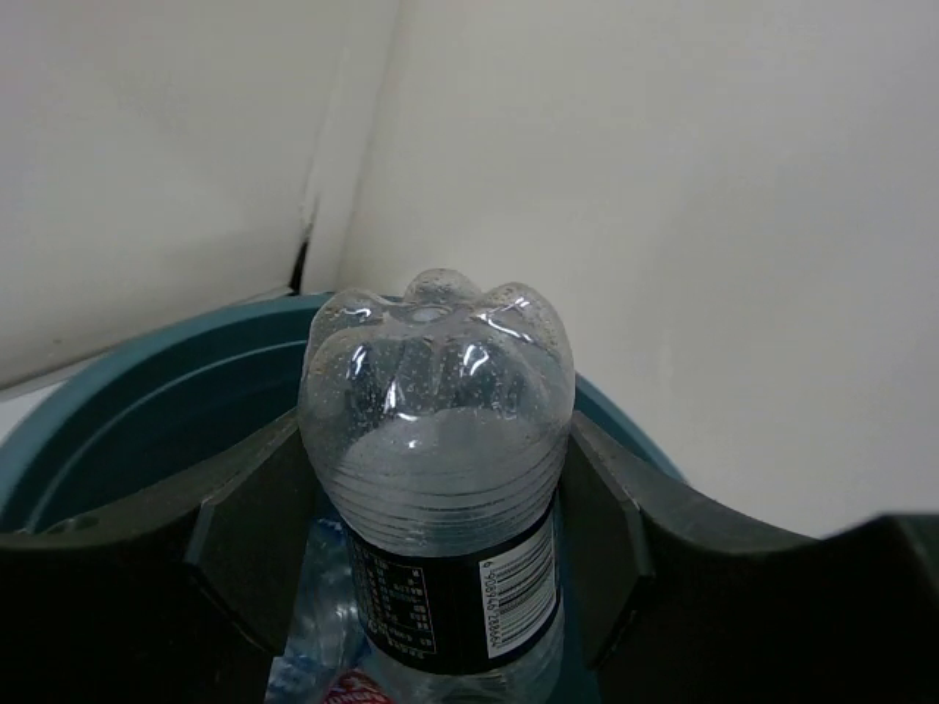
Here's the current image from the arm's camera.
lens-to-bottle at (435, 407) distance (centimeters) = 10.3
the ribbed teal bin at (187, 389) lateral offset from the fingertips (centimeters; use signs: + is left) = 8.6
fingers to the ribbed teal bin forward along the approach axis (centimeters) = 3.1
